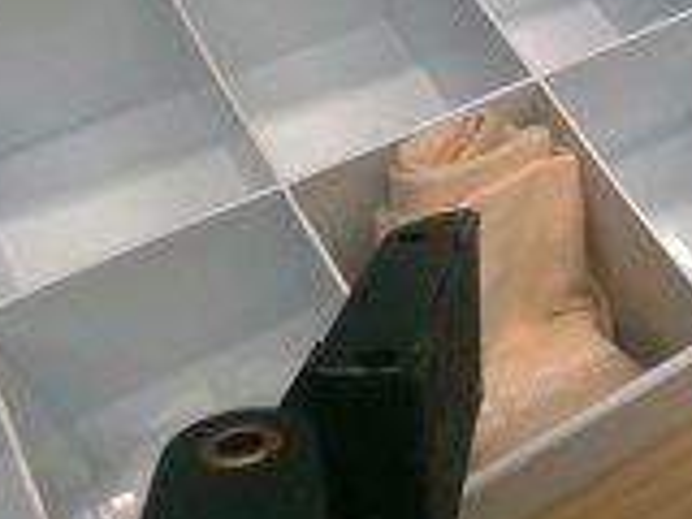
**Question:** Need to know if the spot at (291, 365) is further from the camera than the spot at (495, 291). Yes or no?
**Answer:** yes

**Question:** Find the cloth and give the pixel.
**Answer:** (521, 205)

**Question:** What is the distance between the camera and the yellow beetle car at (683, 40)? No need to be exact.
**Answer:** I can't find the yellow beetle car in this picture.

